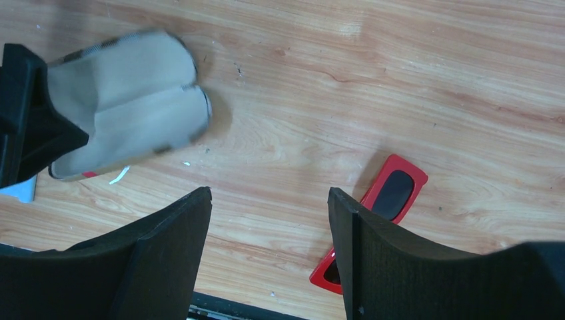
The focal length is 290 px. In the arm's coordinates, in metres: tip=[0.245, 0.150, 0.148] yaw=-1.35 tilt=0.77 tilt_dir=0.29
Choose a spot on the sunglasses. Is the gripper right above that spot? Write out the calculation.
Sunglasses: pixel (412, 176)
Spot straight below the gripper: (282, 164)
Offset right in the image ≈ 0.116 m
Offset up in the image ≈ -0.008 m
Image right, in the arm's axes = (cos(yaw), sin(yaw)) = (cos(-1.35), sin(-1.35)) = (0.219, -0.976)
Image up, in the arm's axes = (-sin(yaw), cos(yaw)) = (0.976, 0.219)
Move = offset right × image right + offset up × image up = 0.116 × (0.219, -0.976) + (-0.008) × (0.976, 0.219) = (0.018, -0.115) m
Goal = tip + move = (0.245, 0.150) + (0.018, -0.115) = (0.263, 0.035) m
Distance to move = √(0.018² + (-0.115)²) = 0.116 m
Lined up (within 0.02 m)? 0.116 ≥ 0.02, so no
